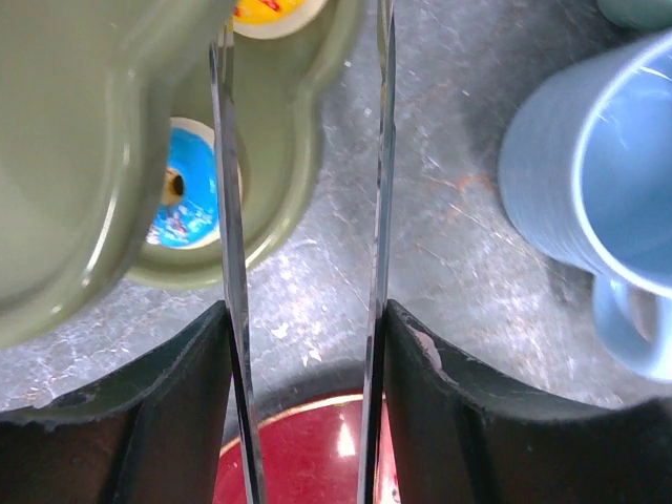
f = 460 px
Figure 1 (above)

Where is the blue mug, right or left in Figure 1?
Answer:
right
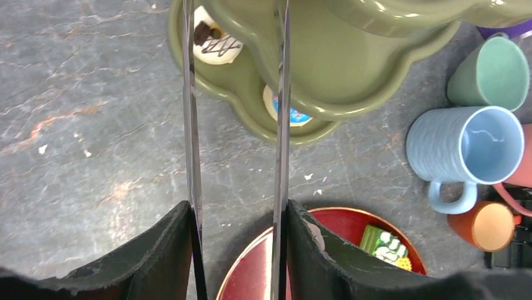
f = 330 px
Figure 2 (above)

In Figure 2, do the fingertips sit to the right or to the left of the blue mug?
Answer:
left
